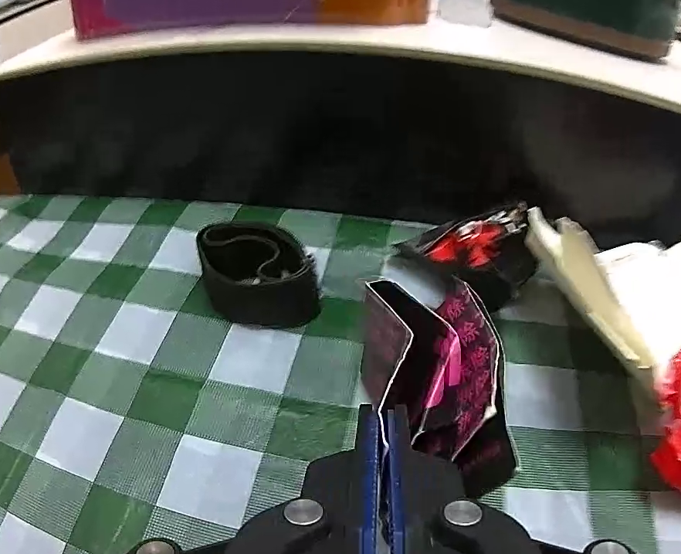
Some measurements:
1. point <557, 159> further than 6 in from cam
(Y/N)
Y
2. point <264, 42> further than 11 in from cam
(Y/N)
N
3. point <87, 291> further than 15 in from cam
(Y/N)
N
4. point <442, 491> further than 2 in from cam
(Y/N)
Y
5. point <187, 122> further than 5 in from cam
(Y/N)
Y
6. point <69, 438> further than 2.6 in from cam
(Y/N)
Y
